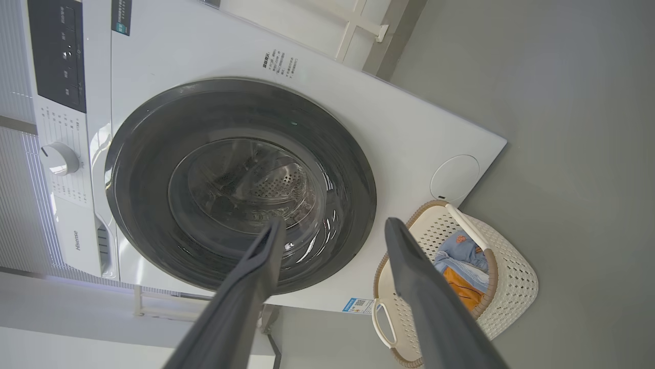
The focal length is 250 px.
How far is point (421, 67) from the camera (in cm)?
86.7
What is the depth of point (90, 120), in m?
0.364
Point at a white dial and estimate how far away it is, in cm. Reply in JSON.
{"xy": [59, 159], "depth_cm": 38.0}
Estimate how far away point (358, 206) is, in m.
0.461
